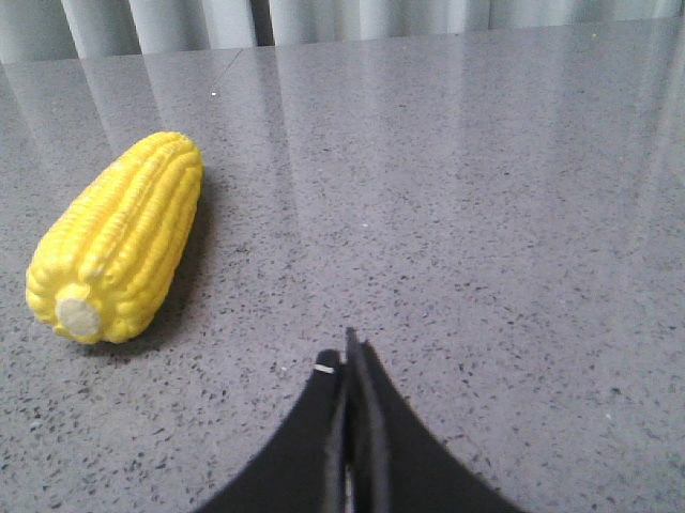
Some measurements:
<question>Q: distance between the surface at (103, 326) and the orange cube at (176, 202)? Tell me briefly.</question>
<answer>I can't tell, because I don't see any orange cube.</answer>
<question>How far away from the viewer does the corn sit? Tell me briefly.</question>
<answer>Close to 203 mm.</answer>
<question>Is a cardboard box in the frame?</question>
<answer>no</answer>
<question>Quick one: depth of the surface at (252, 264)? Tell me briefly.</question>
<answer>The depth is 259 mm.</answer>
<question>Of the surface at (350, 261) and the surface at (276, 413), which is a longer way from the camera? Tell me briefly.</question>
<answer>The more distant is the surface at (350, 261).</answer>
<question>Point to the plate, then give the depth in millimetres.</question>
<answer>I can't see the plate here.</answer>
